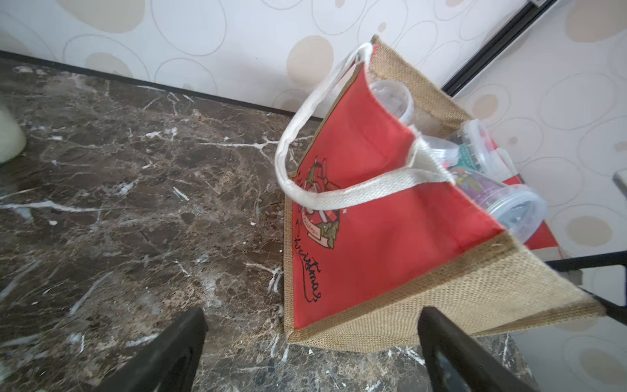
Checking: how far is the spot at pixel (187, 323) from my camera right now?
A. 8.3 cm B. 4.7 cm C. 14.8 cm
A
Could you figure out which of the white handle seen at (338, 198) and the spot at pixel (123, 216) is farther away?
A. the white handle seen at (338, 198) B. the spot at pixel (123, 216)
B
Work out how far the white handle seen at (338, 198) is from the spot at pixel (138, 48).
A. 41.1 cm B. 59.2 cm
A
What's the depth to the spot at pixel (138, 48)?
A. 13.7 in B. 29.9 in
A
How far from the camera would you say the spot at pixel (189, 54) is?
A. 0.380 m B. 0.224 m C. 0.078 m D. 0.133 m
A
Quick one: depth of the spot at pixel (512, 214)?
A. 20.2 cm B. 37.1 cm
A
